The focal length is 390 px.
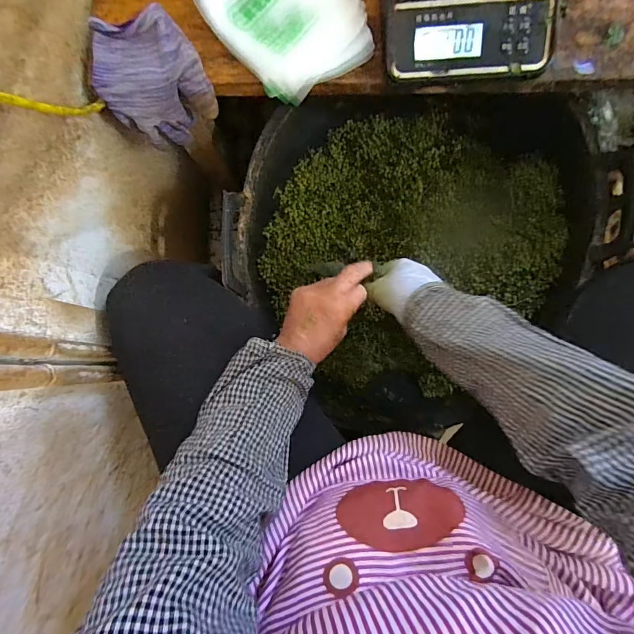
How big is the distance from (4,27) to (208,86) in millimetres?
166

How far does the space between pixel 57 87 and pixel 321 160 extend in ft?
1.15

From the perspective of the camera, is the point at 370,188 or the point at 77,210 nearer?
the point at 77,210

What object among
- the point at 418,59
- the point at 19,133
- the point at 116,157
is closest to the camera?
the point at 19,133

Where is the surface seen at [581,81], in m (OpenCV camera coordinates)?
(0.254, -0.226, 0.389)

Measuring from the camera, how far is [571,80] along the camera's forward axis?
0.39 m

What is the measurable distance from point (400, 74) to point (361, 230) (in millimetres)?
252

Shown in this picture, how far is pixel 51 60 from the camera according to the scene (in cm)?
36.3

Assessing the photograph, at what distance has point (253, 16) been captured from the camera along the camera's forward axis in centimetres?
38.8

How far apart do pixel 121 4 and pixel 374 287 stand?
0.41 metres

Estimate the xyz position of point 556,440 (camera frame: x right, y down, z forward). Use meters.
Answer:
(0.177, 0.092, 0.292)

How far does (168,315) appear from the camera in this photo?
42.7 centimetres

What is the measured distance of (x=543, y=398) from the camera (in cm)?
29.8

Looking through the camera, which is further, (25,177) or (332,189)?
(332,189)

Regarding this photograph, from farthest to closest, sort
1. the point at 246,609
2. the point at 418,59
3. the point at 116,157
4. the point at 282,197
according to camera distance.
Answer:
the point at 282,197, the point at 116,157, the point at 418,59, the point at 246,609

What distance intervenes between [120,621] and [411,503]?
0.721 ft

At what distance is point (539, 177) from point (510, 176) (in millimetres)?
35

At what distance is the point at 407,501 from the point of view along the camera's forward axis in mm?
322

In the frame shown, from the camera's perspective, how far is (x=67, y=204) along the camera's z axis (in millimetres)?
385

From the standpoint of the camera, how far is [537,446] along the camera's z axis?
30.4cm

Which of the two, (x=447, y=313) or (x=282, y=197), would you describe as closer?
(x=447, y=313)

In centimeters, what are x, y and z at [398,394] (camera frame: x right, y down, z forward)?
(12.1, 11.5, 58.0)

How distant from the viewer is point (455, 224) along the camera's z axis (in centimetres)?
55.8
